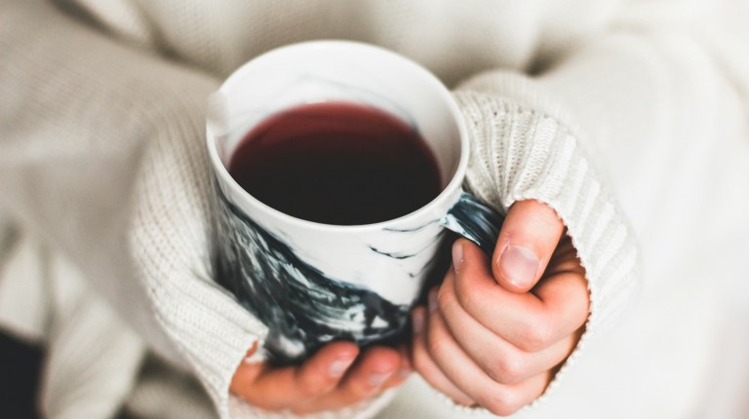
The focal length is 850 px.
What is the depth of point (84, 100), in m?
0.39
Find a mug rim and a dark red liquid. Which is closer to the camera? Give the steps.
Mug rim: pixel (336, 227), depth ≈ 25.7 cm
Dark red liquid: pixel (336, 165), depth ≈ 31.0 cm
Depths: 25.7 < 31.0
Closer: mug rim
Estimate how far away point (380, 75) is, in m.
0.31
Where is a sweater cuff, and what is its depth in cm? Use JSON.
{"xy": [549, 178], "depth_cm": 29.2}
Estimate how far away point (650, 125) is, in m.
0.41
